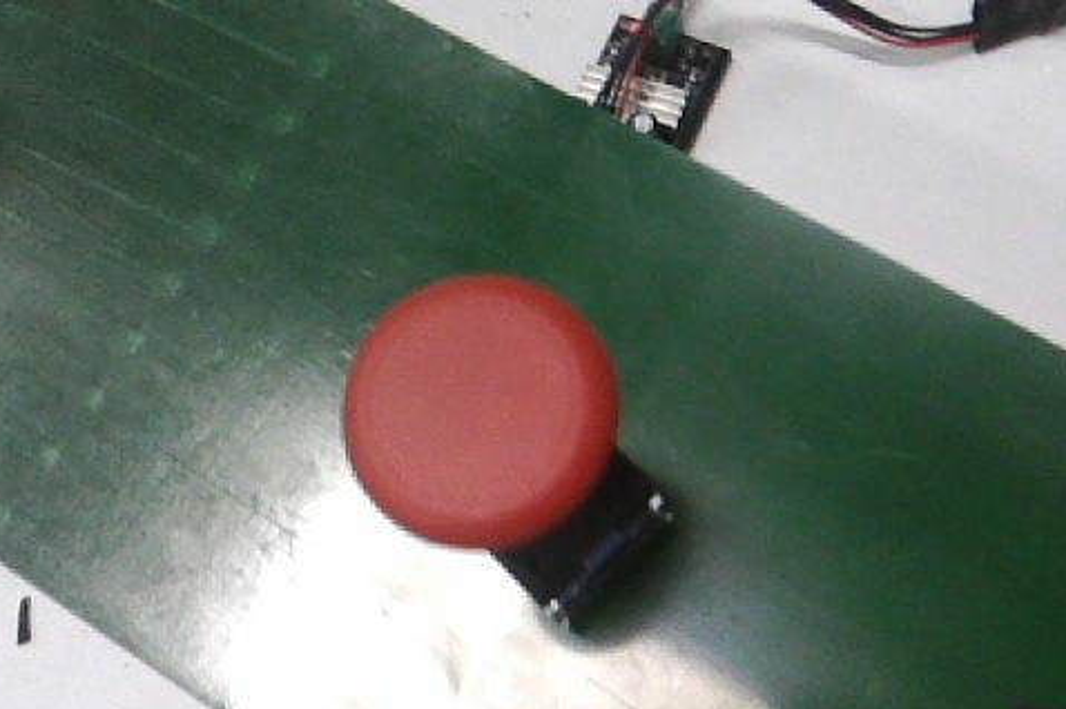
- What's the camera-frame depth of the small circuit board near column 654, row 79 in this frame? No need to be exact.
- About 12 in.
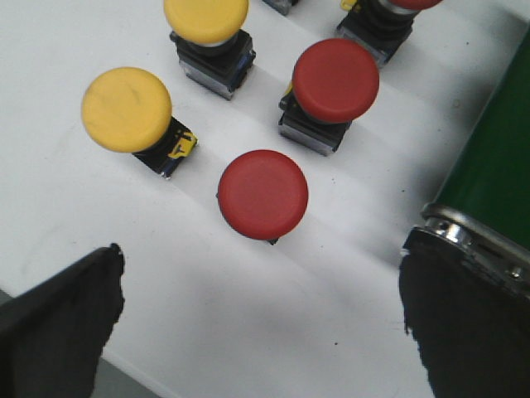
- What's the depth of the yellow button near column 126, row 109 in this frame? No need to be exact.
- About 7 in.
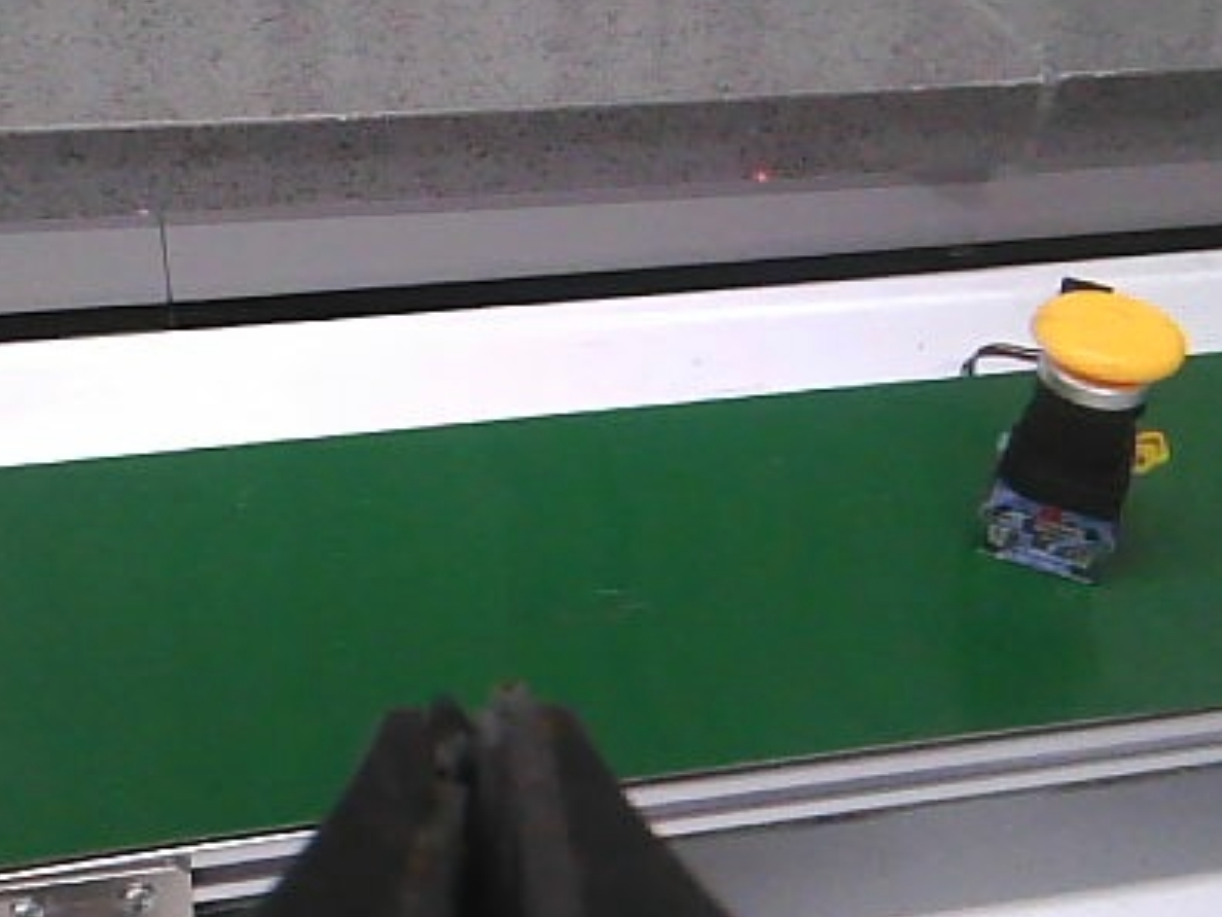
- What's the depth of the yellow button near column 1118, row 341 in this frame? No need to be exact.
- About 16 in.
